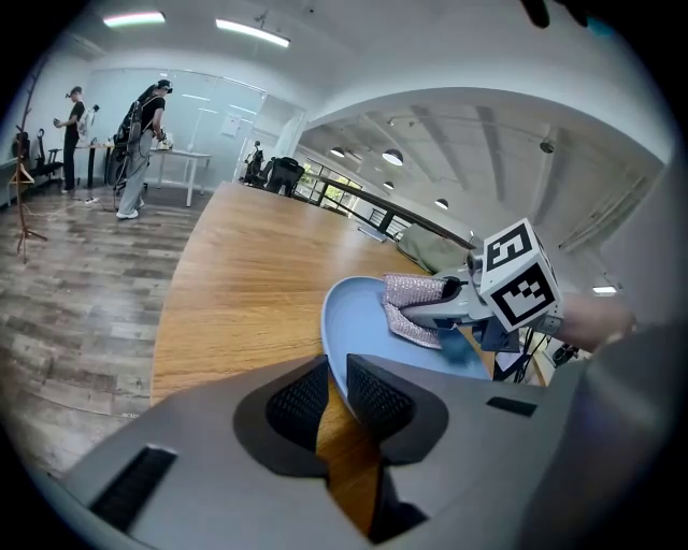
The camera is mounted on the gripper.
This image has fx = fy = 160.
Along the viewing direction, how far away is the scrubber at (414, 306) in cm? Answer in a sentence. The depth is 21.2 cm.
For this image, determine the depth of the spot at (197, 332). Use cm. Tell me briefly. About 10.2 cm.
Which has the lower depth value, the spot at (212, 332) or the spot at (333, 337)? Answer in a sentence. It's the spot at (212, 332).
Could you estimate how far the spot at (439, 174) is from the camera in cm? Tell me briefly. Estimated at 471.7 cm.
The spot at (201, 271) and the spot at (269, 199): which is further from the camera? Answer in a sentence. The spot at (269, 199) is farther.
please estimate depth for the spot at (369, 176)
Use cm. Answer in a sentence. I'd say 584.1 cm.
